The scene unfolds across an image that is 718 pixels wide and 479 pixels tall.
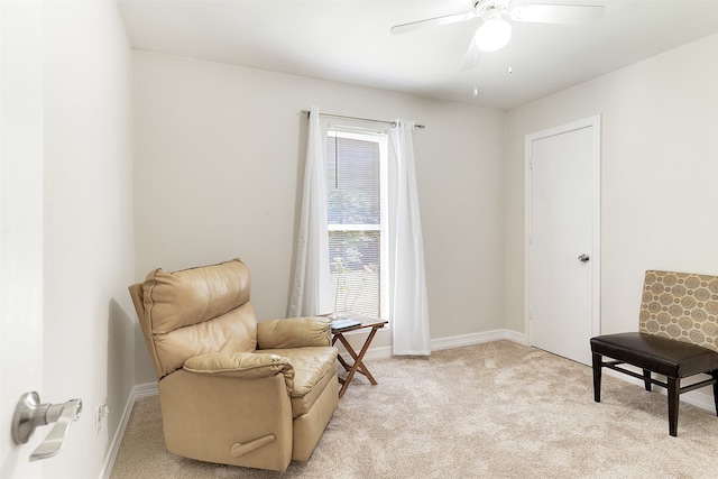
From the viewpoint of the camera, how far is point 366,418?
240 cm

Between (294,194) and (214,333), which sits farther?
(294,194)

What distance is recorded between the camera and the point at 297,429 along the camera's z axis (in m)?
1.86

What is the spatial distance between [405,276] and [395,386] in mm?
1003

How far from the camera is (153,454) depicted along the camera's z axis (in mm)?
2023

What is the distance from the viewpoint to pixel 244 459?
1792 mm

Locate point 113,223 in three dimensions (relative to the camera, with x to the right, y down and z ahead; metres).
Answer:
(-1.37, -0.09, 2.10)

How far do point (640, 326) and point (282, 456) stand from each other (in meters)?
2.71

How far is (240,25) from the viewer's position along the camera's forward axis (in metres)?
2.44

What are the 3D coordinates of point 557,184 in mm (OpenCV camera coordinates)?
(1893, -525, 3607)

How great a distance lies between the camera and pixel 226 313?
238 cm

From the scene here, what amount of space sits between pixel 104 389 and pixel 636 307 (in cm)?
363

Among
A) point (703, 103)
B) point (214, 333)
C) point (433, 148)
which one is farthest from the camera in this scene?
point (433, 148)

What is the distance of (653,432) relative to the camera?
7.37 feet

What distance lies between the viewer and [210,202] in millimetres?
2957

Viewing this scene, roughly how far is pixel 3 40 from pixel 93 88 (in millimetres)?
1473

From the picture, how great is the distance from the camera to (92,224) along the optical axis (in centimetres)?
166

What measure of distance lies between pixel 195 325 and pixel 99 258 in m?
0.59

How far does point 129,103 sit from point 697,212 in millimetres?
4029

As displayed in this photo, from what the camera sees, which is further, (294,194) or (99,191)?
(294,194)

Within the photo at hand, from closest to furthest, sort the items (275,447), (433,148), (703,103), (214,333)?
1. (275,447)
2. (214,333)
3. (703,103)
4. (433,148)

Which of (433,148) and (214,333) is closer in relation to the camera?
(214,333)

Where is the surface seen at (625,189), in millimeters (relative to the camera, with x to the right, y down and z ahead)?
(2157, -409, 3055)
